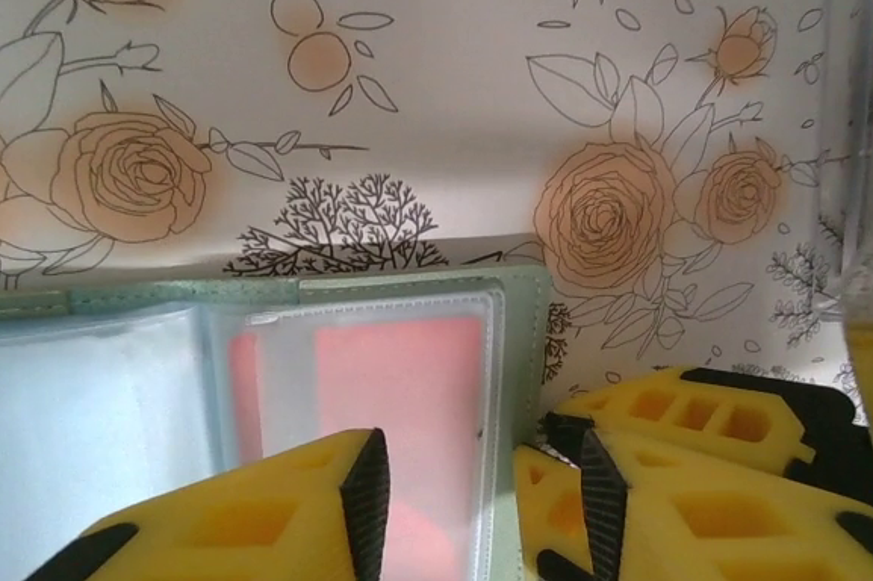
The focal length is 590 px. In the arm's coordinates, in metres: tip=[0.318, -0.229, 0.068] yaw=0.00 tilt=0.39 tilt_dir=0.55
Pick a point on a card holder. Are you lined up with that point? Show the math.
Card holder: at (288, 288)
Going straight down, the gripper lands at: (418, 346)
Offset right in the image ≈ -0.027 m
Offset up in the image ≈ 0.015 m
Image right, in the arm's axes = (cos(yaw), sin(yaw)) = (cos(0.00), sin(0.00)) = (1.000, 0.000)
Image up, in the arm's axes = (-sin(yaw), cos(yaw)) = (0.000, 1.000)
Move = offset right × image right + offset up × image up = -0.027 × (1.000, 0.000) + 0.015 × (0.000, 1.000) = (-0.027, 0.015) m
Target = tip + move = (0.318, -0.229) + (-0.027, 0.015) = (0.291, -0.214) m
Distance to move = √((-0.027)² + 0.015²) = 0.031 m
Lined up (within 0.02 m)? 0.031 ≥ 0.02, so no
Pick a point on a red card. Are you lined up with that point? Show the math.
Red card: at (401, 375)
Going straight down, the gripper lands at: (418, 346)
Offset right in the image ≈ -0.005 m
Offset up in the image ≈ -0.007 m
Image right, in the arm's axes = (cos(yaw), sin(yaw)) = (cos(0.00), sin(0.00)) = (1.000, 0.000)
Image up, in the arm's axes = (-sin(yaw), cos(yaw)) = (0.000, 1.000)
Move = offset right × image right + offset up × image up = -0.005 × (1.000, 0.000) + (-0.007) × (0.000, 1.000) = (-0.005, -0.007) m
Target = tip + move = (0.318, -0.229) + (-0.005, -0.007) = (0.313, -0.236) m
Distance to move = √((-0.005)² + (-0.007)²) = 0.009 m
Lined up (within 0.02 m)? 0.009 < 0.02, so yes
